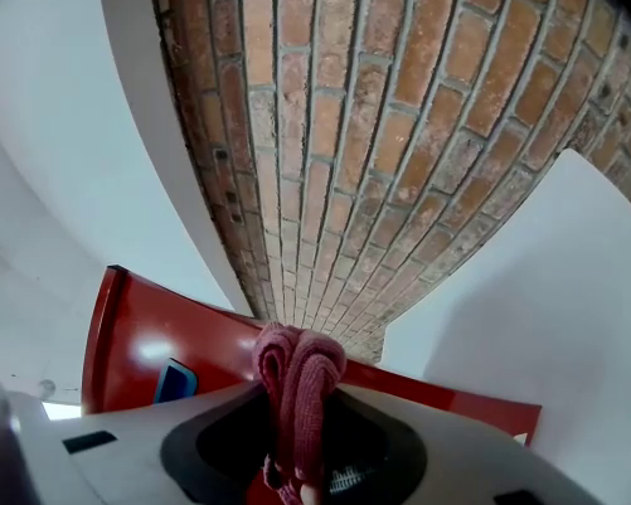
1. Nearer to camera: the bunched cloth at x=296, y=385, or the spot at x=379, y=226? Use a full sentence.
For the bunched cloth at x=296, y=385 versus the spot at x=379, y=226, closer to the camera is the bunched cloth at x=296, y=385.
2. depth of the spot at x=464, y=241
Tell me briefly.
The depth at the spot at x=464, y=241 is 38.4cm.
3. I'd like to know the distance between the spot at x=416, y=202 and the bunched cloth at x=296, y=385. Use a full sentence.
The segment joining the spot at x=416, y=202 and the bunched cloth at x=296, y=385 has a length of 39.7cm.
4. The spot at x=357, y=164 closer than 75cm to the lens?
yes
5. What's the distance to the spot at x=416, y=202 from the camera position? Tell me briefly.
The spot at x=416, y=202 lies at roughly 36.8cm from the camera.
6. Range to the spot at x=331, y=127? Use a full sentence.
From where the picture was taken, the spot at x=331, y=127 is about 31.6cm away.
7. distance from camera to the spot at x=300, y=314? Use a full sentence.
From where the picture was taken, the spot at x=300, y=314 is about 100.6cm away.
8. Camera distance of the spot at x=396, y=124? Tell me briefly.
The spot at x=396, y=124 appears at a camera distance of 28.1cm.
